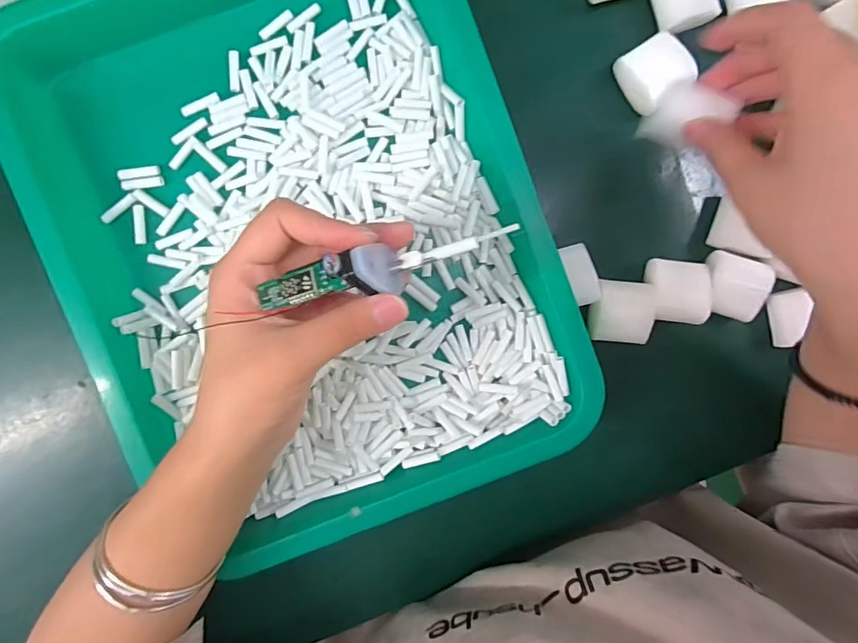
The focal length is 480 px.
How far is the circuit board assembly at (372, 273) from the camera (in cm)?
19.1
